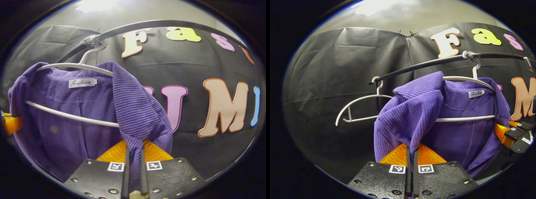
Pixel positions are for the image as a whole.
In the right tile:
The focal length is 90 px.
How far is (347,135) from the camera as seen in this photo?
1.212 ft

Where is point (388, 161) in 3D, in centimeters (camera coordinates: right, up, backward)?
(-1.9, -7.7, -7.3)

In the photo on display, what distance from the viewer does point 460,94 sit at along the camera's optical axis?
0.15 m

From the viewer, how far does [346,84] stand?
0.40m

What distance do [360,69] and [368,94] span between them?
0.583 feet

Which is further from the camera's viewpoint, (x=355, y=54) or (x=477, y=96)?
(x=355, y=54)

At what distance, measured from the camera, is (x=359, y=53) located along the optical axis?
0.46 meters

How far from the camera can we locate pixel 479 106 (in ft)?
0.50

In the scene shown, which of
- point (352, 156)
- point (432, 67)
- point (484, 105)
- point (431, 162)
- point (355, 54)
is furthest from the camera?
point (432, 67)

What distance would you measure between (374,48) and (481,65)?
732 mm

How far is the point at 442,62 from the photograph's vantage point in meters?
0.19

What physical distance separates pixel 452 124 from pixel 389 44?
0.79m

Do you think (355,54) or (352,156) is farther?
(355,54)

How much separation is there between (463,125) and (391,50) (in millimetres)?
735

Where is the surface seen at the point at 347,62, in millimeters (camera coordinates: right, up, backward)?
(-328, 241, -404)

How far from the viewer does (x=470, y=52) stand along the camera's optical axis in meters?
0.14

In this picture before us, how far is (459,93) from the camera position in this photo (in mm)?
153
